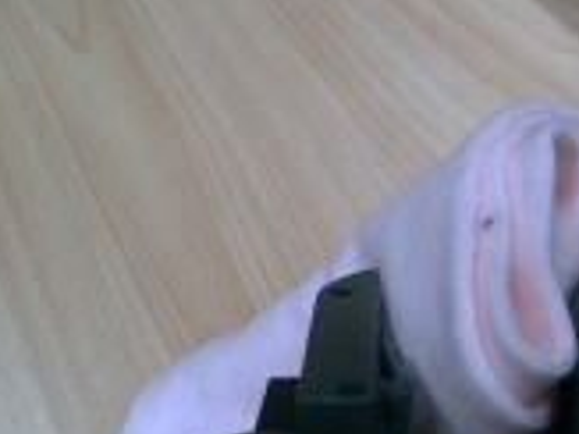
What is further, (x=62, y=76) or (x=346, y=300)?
(x=62, y=76)

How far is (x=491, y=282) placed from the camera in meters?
0.082

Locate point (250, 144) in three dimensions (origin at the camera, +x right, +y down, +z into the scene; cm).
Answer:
(-0.9, -1.8, 20.1)

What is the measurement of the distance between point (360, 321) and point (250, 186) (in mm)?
112

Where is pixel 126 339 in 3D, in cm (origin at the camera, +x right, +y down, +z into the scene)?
(-3.5, 2.7, 17.2)

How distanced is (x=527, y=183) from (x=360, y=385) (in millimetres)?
32

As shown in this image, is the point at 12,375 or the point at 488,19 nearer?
the point at 12,375

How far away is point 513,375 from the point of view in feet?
0.253

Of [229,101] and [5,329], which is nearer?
[5,329]

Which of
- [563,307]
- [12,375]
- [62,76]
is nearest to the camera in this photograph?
[563,307]

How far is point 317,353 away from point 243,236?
4.23 inches

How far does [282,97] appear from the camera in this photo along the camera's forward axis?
0.209 m

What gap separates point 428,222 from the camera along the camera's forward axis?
0.091m

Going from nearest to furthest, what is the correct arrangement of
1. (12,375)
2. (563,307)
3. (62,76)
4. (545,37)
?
(563,307), (12,375), (545,37), (62,76)

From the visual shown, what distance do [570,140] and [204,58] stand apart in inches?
5.90

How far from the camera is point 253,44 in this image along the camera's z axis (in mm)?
224

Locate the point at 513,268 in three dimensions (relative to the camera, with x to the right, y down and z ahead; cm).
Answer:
(2.5, 0.6, 8.3)

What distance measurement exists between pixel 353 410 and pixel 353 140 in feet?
0.436

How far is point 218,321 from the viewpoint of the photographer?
0.559ft

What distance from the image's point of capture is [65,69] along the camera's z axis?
230 millimetres

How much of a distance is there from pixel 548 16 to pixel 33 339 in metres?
0.156

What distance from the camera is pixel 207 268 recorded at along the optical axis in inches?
7.08

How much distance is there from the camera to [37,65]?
23.3cm
